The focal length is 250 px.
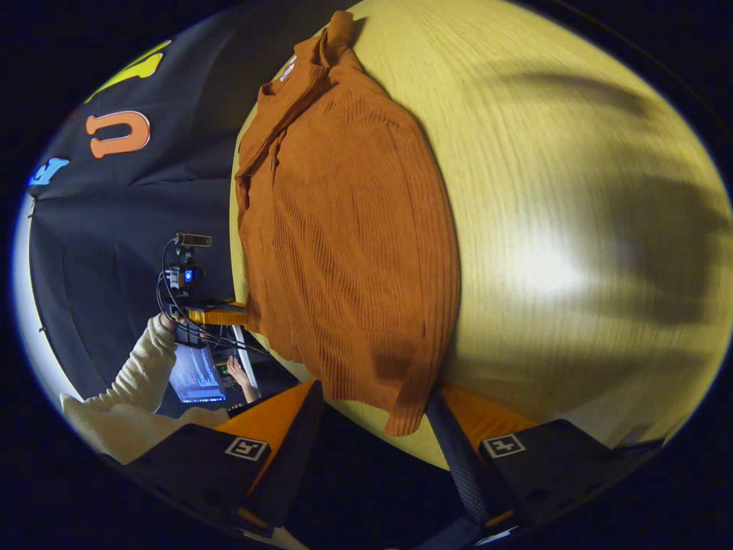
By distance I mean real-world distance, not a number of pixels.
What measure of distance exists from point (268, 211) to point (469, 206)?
0.903 ft

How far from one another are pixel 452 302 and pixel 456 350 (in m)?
0.031

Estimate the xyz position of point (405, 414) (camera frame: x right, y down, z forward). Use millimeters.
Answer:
(22, 92, 122)

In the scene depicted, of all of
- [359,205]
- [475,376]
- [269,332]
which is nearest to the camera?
[475,376]

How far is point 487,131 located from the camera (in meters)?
0.089

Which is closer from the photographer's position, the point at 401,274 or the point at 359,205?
the point at 401,274

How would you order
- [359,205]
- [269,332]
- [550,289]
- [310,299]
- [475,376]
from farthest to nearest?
[269,332] → [310,299] → [359,205] → [475,376] → [550,289]

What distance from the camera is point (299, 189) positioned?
0.718ft

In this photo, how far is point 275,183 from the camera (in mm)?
267

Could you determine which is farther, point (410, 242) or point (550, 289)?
point (410, 242)

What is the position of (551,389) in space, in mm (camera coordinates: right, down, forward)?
(84, 58, 77)

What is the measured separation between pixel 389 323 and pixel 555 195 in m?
0.116

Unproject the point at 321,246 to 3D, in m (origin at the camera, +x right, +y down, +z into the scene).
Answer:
(-0.036, -0.026, 0.193)

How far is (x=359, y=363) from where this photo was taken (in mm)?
170

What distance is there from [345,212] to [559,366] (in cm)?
16.4

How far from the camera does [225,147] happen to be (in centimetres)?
70.6

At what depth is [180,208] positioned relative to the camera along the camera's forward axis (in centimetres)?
81.7

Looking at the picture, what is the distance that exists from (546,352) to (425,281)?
0.235ft

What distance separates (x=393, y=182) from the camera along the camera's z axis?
0.437 ft

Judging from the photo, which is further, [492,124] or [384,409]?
[384,409]

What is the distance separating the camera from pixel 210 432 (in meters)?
0.061

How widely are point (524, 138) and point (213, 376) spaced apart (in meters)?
1.573

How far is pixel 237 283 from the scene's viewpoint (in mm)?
659
